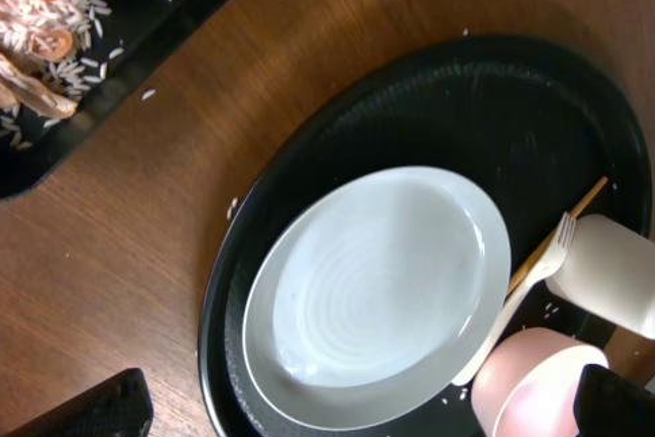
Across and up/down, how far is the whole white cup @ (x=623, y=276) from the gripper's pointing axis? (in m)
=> 0.181 metres right, 0.090 metres down
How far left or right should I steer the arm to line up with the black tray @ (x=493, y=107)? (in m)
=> 0.079 metres right
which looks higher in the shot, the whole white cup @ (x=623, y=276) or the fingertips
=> the whole white cup @ (x=623, y=276)
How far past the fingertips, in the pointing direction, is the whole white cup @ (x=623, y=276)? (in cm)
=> approx. 19.5 centimetres
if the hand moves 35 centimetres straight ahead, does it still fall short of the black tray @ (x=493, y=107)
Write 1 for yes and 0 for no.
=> 0
